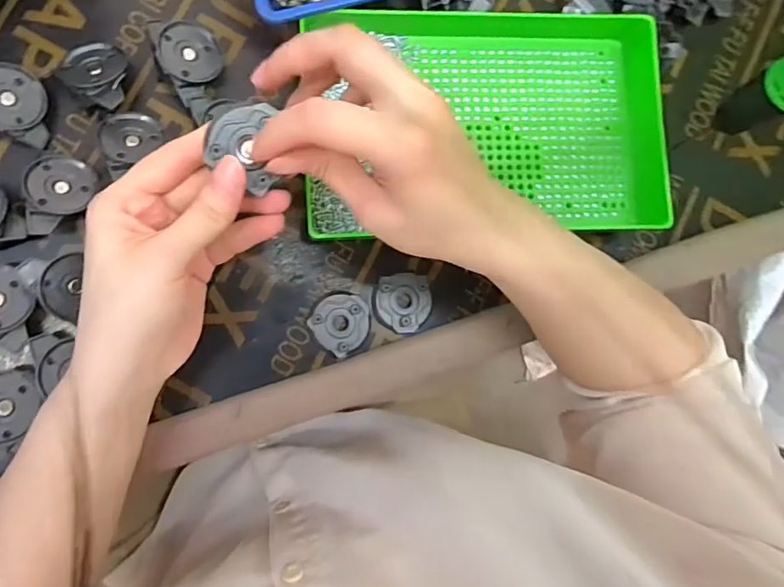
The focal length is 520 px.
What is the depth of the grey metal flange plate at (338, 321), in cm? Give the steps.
Edge pixels: (338, 292), (338, 358)
True span ≈ 4.5 cm
Span in the image = 358 − 292 = 66 px
Distance from the camera = focal length × true span / span in the image = 520 × 4.5 / 66 = 35.5 cm
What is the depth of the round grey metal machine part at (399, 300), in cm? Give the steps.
Edge pixels: (402, 272), (402, 335)
True span ≈ 4.3 cm
Span in the image = 335 − 272 = 63 px
Distance from the camera = focal length × true span / span in the image = 520 × 4.3 / 63 = 35.5 cm
